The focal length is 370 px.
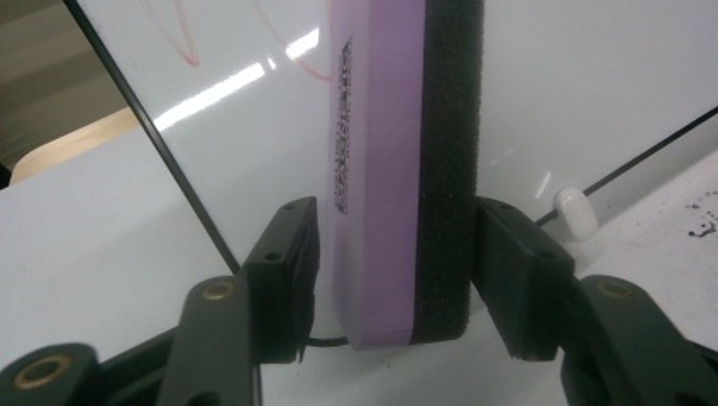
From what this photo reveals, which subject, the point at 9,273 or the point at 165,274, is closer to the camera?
the point at 165,274

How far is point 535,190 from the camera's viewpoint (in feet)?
0.477

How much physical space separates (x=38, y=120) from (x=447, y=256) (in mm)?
1467

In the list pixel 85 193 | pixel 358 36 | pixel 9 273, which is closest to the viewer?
pixel 358 36

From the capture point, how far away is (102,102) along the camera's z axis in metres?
1.145

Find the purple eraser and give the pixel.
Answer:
(398,178)

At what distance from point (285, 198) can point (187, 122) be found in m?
0.039

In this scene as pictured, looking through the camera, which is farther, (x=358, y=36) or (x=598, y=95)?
(x=598, y=95)

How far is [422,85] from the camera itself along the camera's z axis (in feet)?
0.267

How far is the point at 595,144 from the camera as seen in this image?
0.492 ft

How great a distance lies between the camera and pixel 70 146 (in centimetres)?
36.9

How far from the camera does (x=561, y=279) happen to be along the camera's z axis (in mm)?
69

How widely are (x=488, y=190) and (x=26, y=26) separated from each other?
1.409m

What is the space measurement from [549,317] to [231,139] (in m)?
0.103

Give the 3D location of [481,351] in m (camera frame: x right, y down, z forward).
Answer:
(0.049, 0.060, 0.148)

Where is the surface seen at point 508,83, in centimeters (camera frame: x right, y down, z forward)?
(5.6, -4.5, 13.8)

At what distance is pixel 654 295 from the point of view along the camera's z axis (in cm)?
14.7

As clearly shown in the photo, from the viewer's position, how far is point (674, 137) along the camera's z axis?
16.0cm
